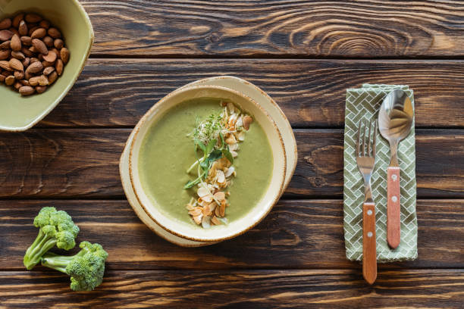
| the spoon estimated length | 20 cm |
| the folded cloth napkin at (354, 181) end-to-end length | 22 cm |
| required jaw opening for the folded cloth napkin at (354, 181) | 9 cm |
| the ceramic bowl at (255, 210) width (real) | 18 cm |
